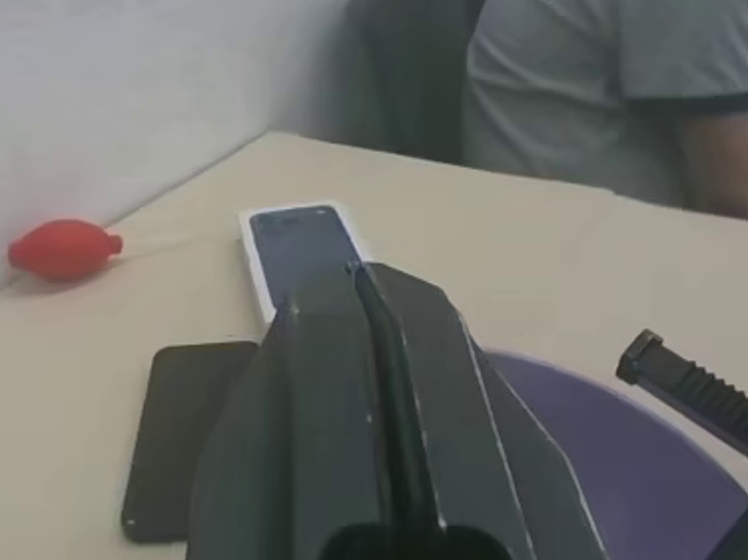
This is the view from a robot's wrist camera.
Give me a length estimate for the red bulb @ (62, 248). In mm, please.
Answer:
My estimate is 85 millimeters.
I want to know how far the red bulb @ (62, 248) is from the camera. In mm, please.
Answer:
Looks like 604 millimeters.
teleop here, will the red bulb @ (62, 248) fit between the pads at 70 millimeters open?
Answer:
Yes.
Report the point-to-point distance between the white box @ (304, 256) and the seated person @ (639, 18). In mm, please.
Answer:
~479 millimeters
From the camera's point of view, is the seated person @ (639, 18) or the white box @ (304, 256) farther away?
Answer:
The seated person, I'd say.
